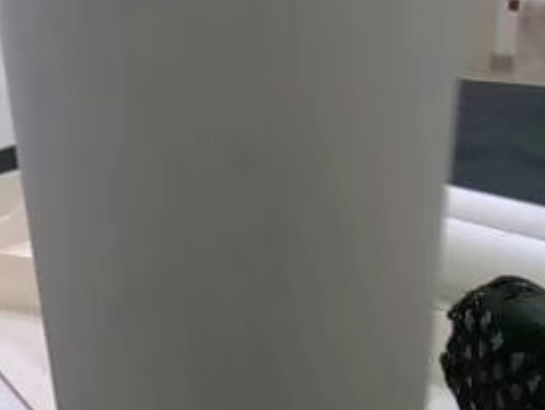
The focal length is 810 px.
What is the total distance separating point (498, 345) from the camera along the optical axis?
91mm

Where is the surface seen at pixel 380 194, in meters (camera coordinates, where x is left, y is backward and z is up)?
(-0.008, -0.066, 0.001)

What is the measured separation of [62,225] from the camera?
2.87 inches

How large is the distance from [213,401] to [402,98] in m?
0.029

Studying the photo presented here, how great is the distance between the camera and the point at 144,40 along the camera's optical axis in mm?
62

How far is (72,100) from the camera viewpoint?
0.066m

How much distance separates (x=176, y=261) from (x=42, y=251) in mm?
23

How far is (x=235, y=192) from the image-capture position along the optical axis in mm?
63

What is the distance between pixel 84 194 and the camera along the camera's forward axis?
0.068 metres

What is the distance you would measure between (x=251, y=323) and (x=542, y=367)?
34 mm

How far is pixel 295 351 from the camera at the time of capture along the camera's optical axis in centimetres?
6.8

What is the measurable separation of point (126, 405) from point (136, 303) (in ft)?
0.041

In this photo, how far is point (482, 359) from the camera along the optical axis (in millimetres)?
94

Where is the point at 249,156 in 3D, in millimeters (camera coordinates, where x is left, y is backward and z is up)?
(2, -62, 4)

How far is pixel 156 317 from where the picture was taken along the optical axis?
0.067 m

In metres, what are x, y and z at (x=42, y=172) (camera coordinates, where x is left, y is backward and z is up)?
(0.021, -0.072, 0.003)

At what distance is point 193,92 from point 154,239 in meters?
0.012
